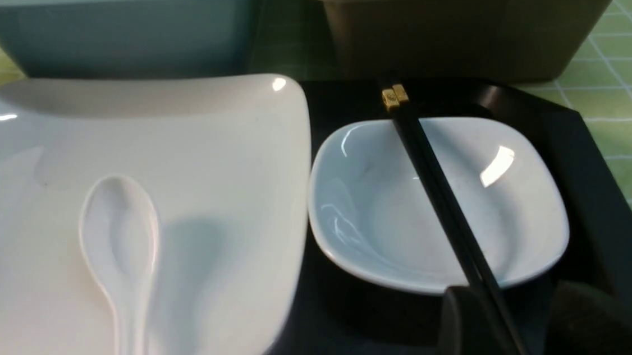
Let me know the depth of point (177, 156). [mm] The range from the camera to point (177, 156) is 341 mm.
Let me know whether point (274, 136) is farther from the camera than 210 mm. yes
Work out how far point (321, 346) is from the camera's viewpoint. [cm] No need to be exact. The camera sees point (321, 346) at a depth of 23 cm.
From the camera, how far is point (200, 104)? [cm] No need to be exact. Point (200, 104) sits 36 cm from the camera.
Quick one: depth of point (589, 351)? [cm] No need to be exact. Measured from the camera, point (589, 351) is 9 cm away.
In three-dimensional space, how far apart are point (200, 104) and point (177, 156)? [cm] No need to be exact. Between point (200, 104) and point (177, 156), the distance is 4 cm.
